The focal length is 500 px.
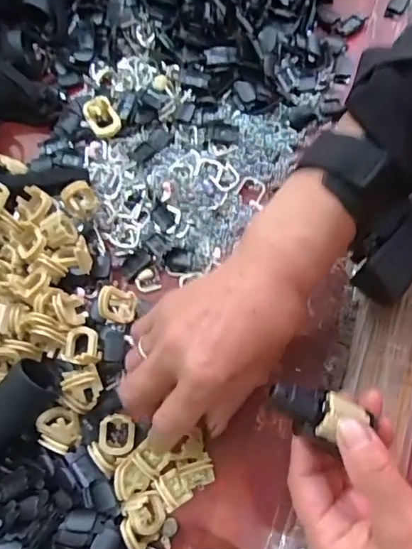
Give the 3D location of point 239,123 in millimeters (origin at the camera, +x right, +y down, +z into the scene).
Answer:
(26, -107, 380)

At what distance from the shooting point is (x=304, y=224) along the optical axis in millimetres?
260

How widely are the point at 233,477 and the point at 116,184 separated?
0.229 meters

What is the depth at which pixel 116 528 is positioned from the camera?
0.905 feet

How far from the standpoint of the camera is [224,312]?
0.258 metres

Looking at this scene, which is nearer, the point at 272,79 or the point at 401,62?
the point at 401,62

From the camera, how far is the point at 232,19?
386 millimetres

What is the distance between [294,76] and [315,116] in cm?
3.4

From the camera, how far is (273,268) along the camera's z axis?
0.848 ft

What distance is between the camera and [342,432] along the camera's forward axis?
21.1 centimetres

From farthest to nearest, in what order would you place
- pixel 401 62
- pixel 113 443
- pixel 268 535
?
pixel 113 443 → pixel 268 535 → pixel 401 62

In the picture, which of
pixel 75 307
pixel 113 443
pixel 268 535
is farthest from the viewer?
pixel 75 307

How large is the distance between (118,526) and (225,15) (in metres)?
0.354

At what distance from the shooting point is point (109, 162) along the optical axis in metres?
0.397

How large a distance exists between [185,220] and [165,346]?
12.9cm

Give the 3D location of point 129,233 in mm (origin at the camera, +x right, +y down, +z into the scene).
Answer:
(-54, -27, 369)

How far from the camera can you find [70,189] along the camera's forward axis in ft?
1.208

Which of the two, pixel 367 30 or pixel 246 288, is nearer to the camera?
pixel 246 288

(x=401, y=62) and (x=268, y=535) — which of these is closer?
(x=401, y=62)

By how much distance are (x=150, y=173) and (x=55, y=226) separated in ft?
0.257

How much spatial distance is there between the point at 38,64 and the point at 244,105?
18.1cm

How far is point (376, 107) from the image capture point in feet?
0.853

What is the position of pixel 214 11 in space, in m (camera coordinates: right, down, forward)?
(0.008, -0.187, 0.392)
